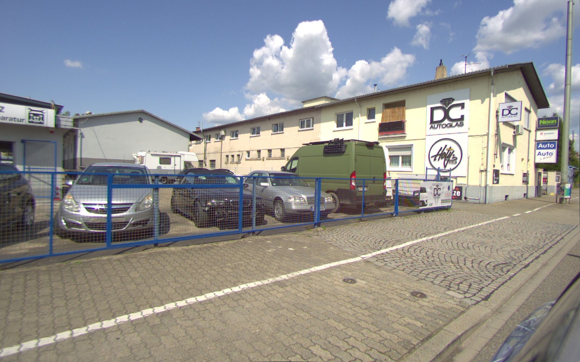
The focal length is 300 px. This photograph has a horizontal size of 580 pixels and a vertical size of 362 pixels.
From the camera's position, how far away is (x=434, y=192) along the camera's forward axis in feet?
39.2

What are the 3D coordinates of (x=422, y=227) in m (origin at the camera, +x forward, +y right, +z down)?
(8.15, 3.70, 1.31)

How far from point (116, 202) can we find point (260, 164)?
28.1m

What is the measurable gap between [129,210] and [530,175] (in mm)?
26521

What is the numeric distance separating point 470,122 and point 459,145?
1.40 meters

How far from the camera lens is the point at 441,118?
1882 cm

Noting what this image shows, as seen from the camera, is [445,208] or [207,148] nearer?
[445,208]

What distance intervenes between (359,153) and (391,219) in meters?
2.42

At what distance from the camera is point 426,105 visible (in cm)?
1955

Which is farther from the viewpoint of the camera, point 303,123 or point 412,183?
point 303,123

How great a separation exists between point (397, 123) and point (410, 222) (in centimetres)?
1342

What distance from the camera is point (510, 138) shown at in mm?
18343

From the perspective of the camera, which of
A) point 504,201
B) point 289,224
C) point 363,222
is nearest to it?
point 289,224

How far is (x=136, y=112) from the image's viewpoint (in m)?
31.2

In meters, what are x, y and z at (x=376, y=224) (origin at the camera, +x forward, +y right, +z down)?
(8.59, 2.60, 1.30)

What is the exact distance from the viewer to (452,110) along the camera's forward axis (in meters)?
18.3

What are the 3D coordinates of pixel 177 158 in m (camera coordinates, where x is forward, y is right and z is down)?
(26.94, -9.79, -1.63)

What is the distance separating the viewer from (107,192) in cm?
557

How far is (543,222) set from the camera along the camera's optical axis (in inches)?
400

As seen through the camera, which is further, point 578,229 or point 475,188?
point 475,188

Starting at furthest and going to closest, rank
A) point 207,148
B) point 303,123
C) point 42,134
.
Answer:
1. point 207,148
2. point 303,123
3. point 42,134

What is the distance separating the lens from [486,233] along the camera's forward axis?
24.9 ft

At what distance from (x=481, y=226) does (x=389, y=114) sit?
1382 cm
